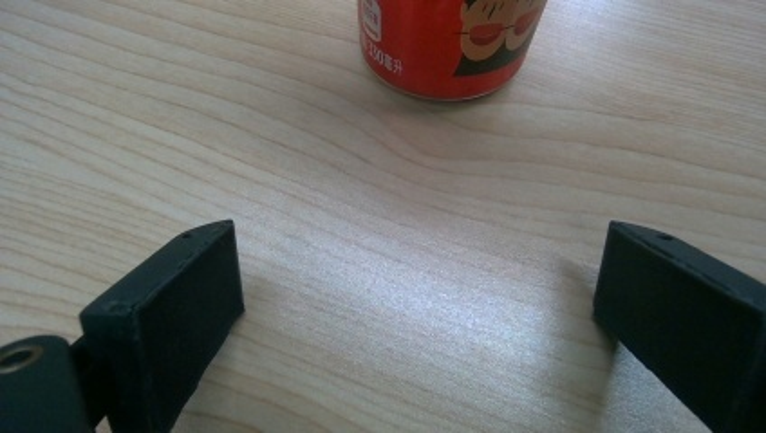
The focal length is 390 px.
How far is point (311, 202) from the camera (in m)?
0.113
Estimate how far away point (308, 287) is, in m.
0.101
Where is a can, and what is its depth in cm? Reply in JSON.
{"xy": [445, 47], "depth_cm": 10.8}
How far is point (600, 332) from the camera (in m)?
0.096
